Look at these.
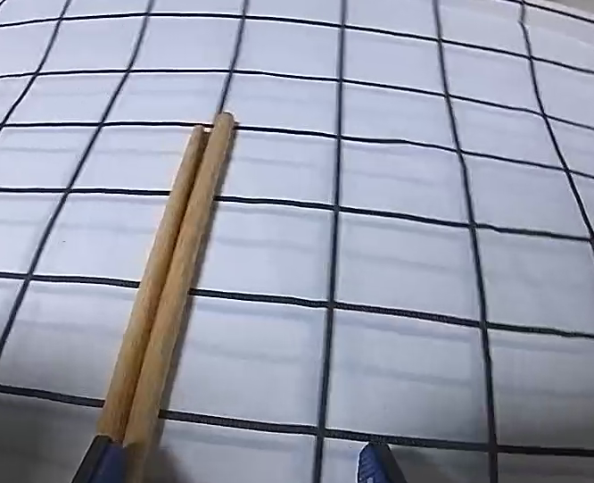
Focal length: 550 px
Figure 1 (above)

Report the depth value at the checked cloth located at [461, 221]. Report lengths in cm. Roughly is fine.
18

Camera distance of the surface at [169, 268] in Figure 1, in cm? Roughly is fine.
16

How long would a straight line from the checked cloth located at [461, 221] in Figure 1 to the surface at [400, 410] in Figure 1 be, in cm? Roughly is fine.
8

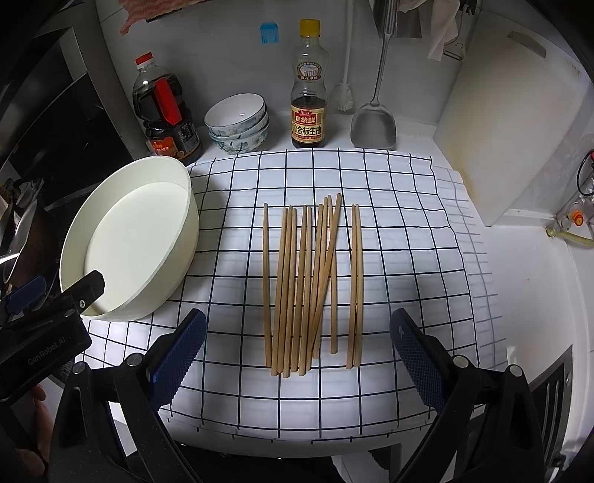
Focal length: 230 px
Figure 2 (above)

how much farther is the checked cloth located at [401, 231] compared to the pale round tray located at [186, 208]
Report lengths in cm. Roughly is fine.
7

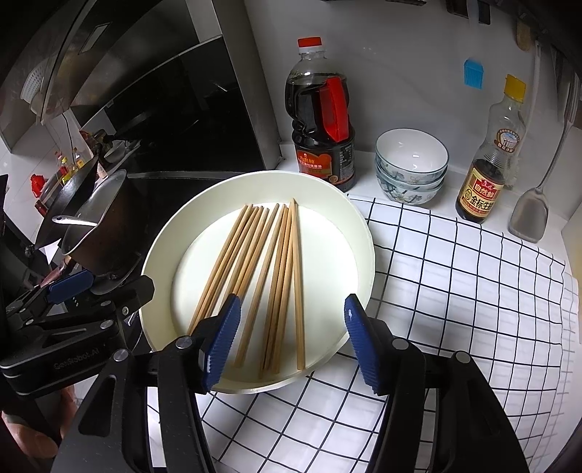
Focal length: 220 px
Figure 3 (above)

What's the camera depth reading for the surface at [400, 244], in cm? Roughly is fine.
29

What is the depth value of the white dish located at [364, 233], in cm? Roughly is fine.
23

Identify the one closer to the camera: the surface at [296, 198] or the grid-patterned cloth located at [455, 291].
grid-patterned cloth located at [455, 291]

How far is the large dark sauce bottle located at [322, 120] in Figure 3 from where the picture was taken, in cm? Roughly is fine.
28

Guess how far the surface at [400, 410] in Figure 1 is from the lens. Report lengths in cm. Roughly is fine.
14

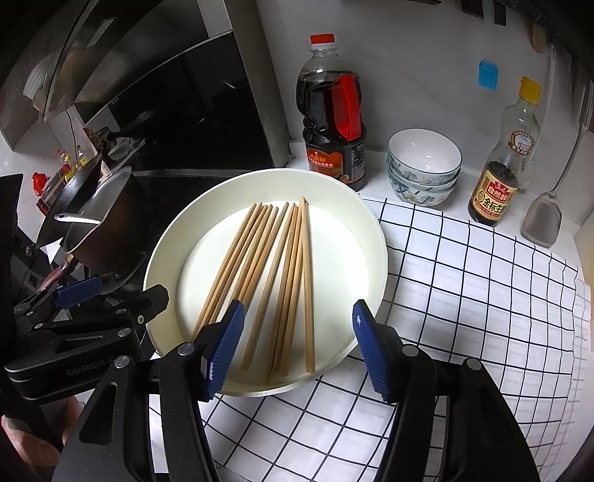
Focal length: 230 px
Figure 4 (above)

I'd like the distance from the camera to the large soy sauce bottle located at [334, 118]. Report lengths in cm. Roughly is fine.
28

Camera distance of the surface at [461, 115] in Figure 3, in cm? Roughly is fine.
24

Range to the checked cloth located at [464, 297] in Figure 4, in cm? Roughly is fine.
24

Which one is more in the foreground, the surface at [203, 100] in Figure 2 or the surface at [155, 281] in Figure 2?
surface at [155, 281] in Figure 2

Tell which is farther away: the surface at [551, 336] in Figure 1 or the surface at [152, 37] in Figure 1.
surface at [152, 37] in Figure 1

